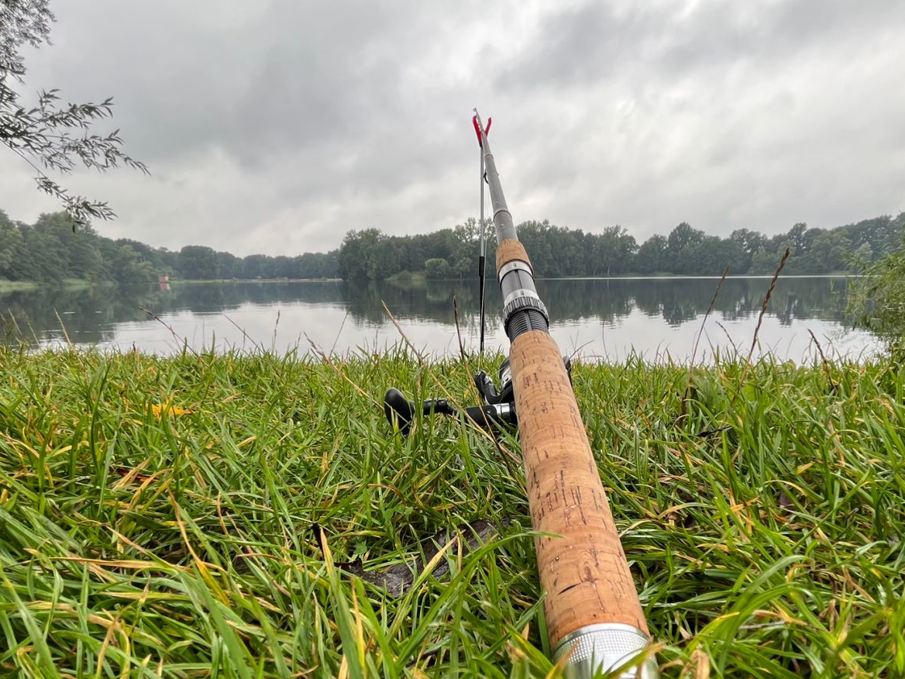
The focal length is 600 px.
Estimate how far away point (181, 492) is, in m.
0.293
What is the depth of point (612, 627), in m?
0.203
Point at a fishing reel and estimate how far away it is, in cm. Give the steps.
Position in the image: (477, 415)
Opposite edges: (387, 415), (570, 377)
Span in the image = √((570 − 387)² + (415 − 377)²) = 187 px
Real span ≈ 11.6 cm
Depth = focal length × real span / span in the image = 600 × 11.6 / 187 = 37.2 cm
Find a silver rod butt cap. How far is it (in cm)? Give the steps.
Position in the image: (605, 655)
Opposite edges: (554, 650), (655, 663)
Span in the image = √((655 − 554)² + (663 − 650)²) = 102 px
Real span ≈ 3.4 cm
Depth = focal length × real span / span in the image = 600 × 3.4 / 102 = 20.0 cm
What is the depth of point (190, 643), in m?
0.222
